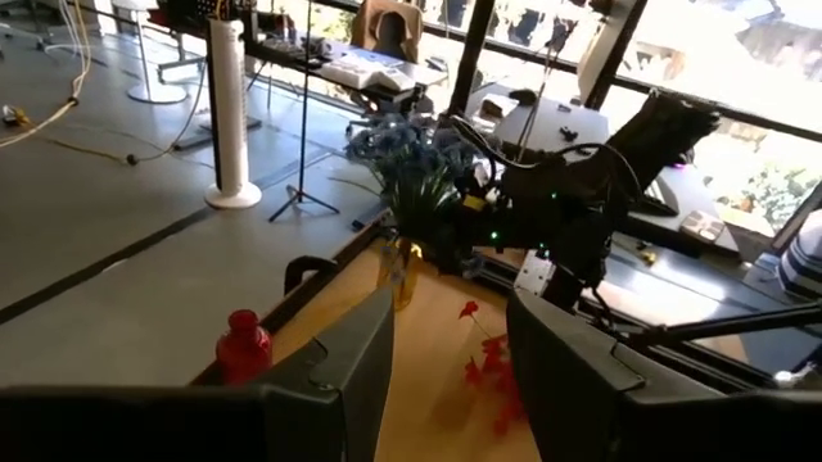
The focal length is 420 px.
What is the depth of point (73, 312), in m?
1.481
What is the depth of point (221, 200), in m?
2.223
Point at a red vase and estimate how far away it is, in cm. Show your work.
Location: (244, 344)
Edges: (216, 354), (269, 337)
Size in pixels = √((269 - 216)² + (354 - 337)²) = 56 px
Physical size ≈ 5.7 cm
Distance from the camera = focal length × physical size / size in pixels = 420 × 5.7 / 56 = 42.8 cm
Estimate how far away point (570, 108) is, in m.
1.361
